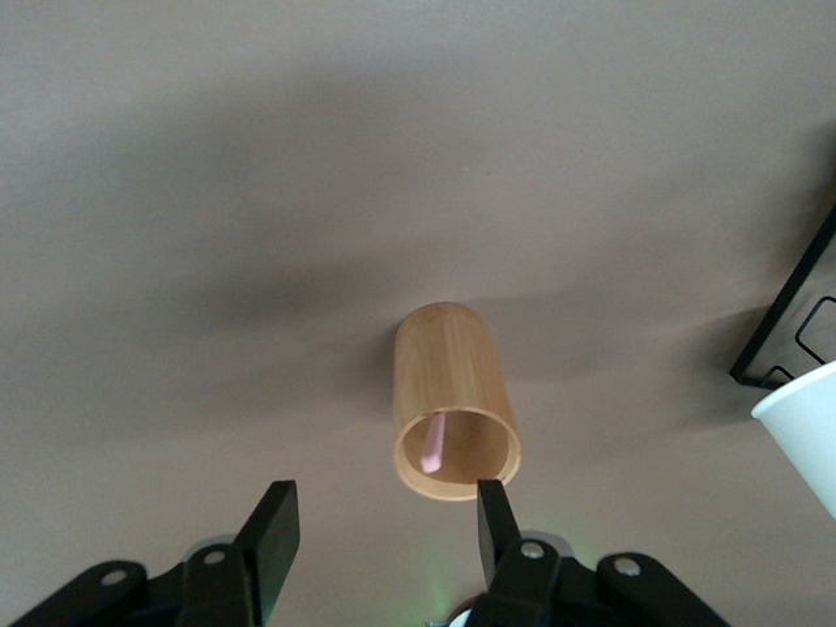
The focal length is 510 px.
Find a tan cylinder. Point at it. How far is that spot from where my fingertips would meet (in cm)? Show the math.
Where the fingertips would meet: pixel (387, 499), depth ≈ 16.4 cm
Tan cylinder: pixel (448, 371), depth ≈ 32.2 cm
Forward = object depth - fingertip depth = 32.2 - 16.4 = 15.8 cm
Right of the fingertips ≈ 2.8 cm
Down from the fingertips ≈ -2.4 cm
Total distance = √(forward² + right² + down²) = √(15.8² + 2.8² + (-2.4)²) = 16.2 cm
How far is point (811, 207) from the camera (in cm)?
37.2
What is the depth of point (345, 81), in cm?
31.6
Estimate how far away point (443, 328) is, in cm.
36.8
